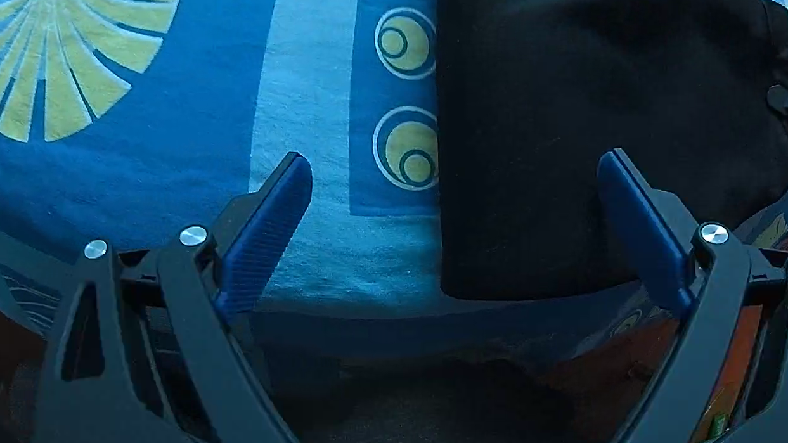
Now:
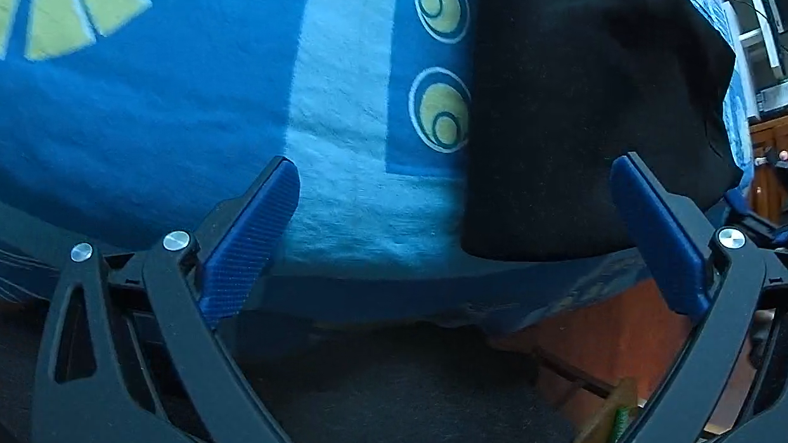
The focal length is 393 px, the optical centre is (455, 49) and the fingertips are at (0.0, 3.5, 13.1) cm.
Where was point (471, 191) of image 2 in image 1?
[443, 227]
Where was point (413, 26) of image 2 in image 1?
[373, 69]
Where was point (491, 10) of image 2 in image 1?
[451, 37]
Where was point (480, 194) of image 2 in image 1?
[450, 230]
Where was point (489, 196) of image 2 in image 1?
[467, 228]
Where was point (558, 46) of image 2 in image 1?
[522, 60]
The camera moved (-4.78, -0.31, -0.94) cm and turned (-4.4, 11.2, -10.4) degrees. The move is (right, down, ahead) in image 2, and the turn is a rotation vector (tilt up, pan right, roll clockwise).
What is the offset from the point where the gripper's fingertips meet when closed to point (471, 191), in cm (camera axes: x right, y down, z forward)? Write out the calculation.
In image 1: (443, 227)
Lens distortion: small
Without the rotation = (443, 227) rotated by (4.4, -11.2, 10.4) degrees = (337, 185)
Disparity in x = 337 - 471 = -134 px
Pixels from centre = 337 - 455 = -118 px
Depth = (focal length · move right - pixels from centre · move ahead) / disparity = (393 · (-4.78) - (-118) · (-0.94)) / (-134) = (-1878.54 - 110.92) / (-134) = -1989.46 / (-134) = 14.8 cm
Right of the camera ≈ 0.6 cm
Down from the camera ≈ 5.6 cm
Offset = (right, down, depth) - fingertips = (0.6, 5.6, 14.8) - (0.0, 3.5, 13.1) = (0.6, 2.1, 1.7) cm
Would closing now pinch that exact spot? no
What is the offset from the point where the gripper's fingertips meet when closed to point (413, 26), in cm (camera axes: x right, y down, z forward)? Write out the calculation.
In image 1: (373, 69)
Lens distortion: small
Without the rotation = (373, 69) rotated by (4.4, -11.2, 10.4) degrees = (289, 16)
Disparity in x = 289 - 413 = -124 px
Pixels from centre = 289 - 455 = -166 px
Depth = (focal length · move right - pixels from centre · move ahead) / disparity = (393 · (-4.78) - (-166) · (-0.94)) / (-124) = (-1878.54 - 156.04) / (-124) = -2034.58 / (-124) = 16.4 cm
Right of the camera = (x - centre x) · depth / focal length = (413 - 455) · 16.4 / 393 = -1.8 cm
Down from the camera = (y - centre y) · depth / focal length = (26 - 49) · 16.4 / 393 = -1.0 cm
Offset = (right, down, depth) - fingertips = (-1.8, -1.0, 16.4) - (0.0, 3.5, 13.1) = (-1.8, -4.5, 3.3) cm
Would closing now pinch that exact spot? no
